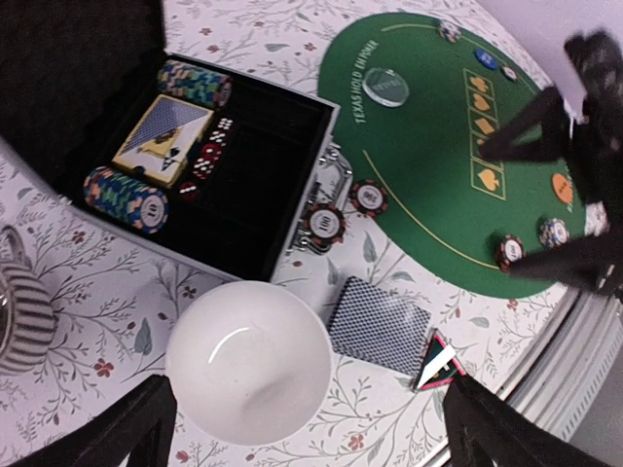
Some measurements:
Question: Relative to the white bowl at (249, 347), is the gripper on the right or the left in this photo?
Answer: right

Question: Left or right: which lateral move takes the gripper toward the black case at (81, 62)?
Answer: left

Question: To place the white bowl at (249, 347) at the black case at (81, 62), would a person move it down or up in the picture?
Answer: up

